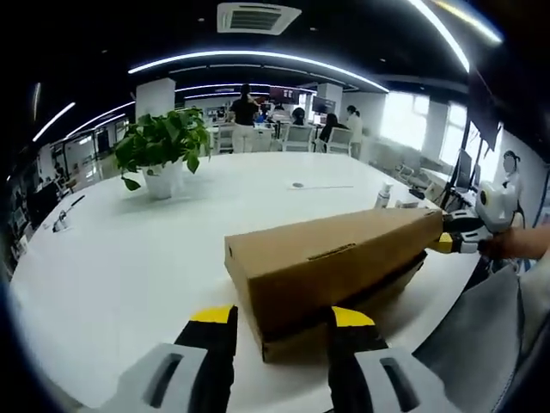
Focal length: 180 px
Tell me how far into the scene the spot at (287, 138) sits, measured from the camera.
approx. 252 cm
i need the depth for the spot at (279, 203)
approx. 53 cm
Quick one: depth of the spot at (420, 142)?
approx. 319 cm
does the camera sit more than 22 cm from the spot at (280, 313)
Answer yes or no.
no
